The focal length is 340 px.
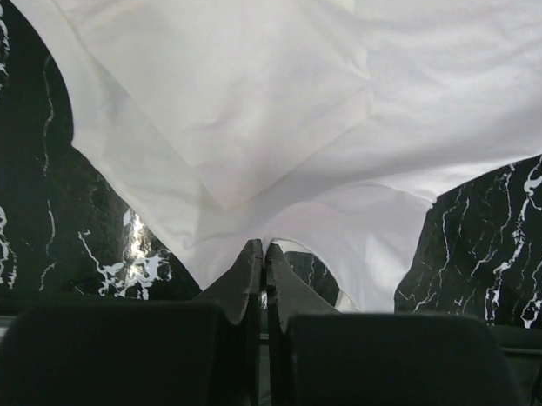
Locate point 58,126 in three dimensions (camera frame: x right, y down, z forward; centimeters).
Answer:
(-18.8, -6.8, 29.7)

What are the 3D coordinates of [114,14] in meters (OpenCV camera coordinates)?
(-0.130, -0.157, 0.279)

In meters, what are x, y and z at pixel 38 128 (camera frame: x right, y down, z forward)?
(-0.204, -0.066, 0.295)

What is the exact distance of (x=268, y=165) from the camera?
32.4 centimetres

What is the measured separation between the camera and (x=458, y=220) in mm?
382

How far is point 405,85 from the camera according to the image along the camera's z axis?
1.101ft

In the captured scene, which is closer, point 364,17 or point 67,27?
point 67,27

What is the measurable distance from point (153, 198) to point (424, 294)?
32.0cm

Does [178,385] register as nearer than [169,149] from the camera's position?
Yes

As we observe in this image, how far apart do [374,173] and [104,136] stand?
261mm

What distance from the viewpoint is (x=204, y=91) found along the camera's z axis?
30.3 cm

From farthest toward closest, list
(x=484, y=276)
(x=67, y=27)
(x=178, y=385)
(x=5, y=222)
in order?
(x=484, y=276), (x=5, y=222), (x=67, y=27), (x=178, y=385)

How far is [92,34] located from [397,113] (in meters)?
0.287

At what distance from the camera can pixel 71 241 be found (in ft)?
1.046

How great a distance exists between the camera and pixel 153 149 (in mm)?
306

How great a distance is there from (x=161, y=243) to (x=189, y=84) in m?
0.153

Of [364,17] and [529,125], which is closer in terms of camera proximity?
[364,17]

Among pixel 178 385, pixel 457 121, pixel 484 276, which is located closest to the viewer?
pixel 178 385

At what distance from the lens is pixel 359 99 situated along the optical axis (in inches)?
12.88

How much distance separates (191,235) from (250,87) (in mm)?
150

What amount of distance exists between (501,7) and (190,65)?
31.1 cm

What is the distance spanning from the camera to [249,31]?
299mm

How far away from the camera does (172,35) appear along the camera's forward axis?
283 millimetres
